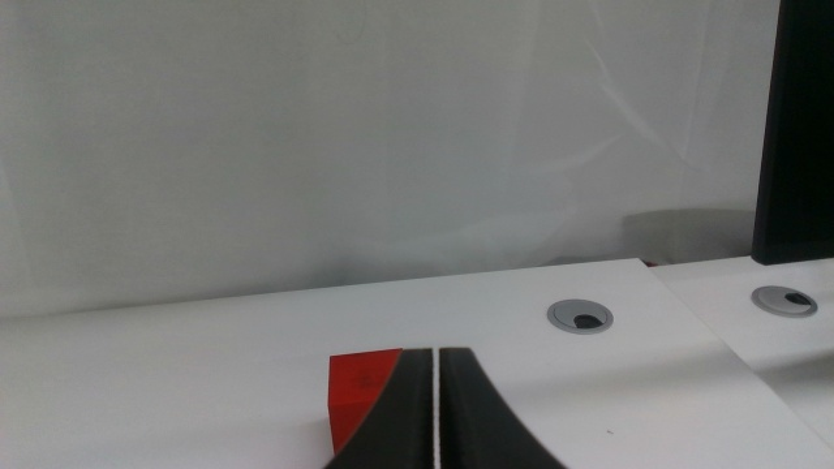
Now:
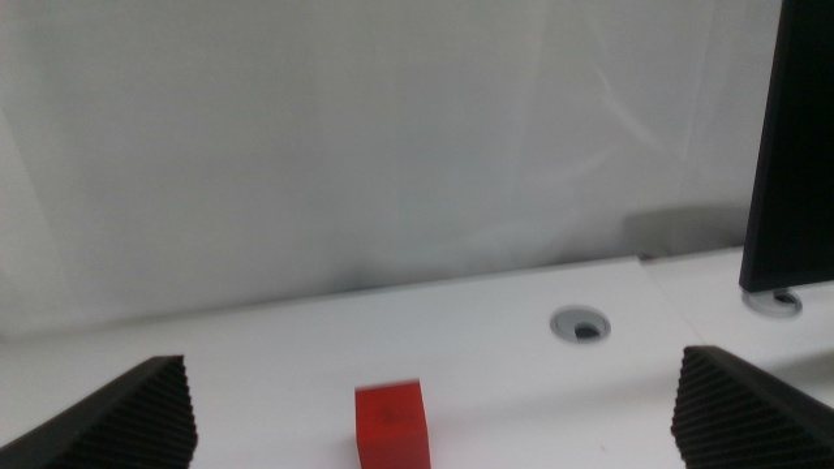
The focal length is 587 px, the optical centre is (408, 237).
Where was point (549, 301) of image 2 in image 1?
[546, 295]
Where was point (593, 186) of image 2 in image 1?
[591, 182]
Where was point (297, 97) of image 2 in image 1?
[283, 63]
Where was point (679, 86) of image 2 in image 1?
[678, 77]
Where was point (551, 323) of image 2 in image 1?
[549, 315]
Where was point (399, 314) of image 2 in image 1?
[384, 304]
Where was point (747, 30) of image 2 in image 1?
[745, 21]
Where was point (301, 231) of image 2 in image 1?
[282, 214]
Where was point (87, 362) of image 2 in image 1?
[38, 345]
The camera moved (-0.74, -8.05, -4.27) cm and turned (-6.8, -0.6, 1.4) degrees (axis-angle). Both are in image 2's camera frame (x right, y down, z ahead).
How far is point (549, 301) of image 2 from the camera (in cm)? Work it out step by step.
Same point in image 1: (546, 295)
Lens distortion: small
Without the rotation = (546, 295) rotated by (6.8, 0.6, -1.4) degrees = (552, 222)
Disparity in y = 222 - 301 = -79 px
Pixels from centre = 222 - 237 = -15 px
Depth = (focal length × move down - pixels from centre × move ahead) / disparity = (587 × (-8.05) - (-15) × (-4.27)) / (-79) = (-4725.35 - 64.05) / (-79) = -4789.4 / (-79) = 60.6 cm
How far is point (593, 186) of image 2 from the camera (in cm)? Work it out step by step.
Same point in image 1: (591, 182)
Lens distortion: small
Without the rotation = (591, 182) rotated by (6.8, 0.6, -1.4) degrees = (599, 106)
Disparity in y = 106 - 186 = -80 px
Pixels from centre = 106 - 237 = -131 px
Depth = (focal length × move down - pixels from centre × move ahead) / disparity = (587 × (-8.05) - (-131) × (-4.27)) / (-80) = (-4725.35 - 559.37) / (-80) = -5284.72 / (-80) = 66.1 cm
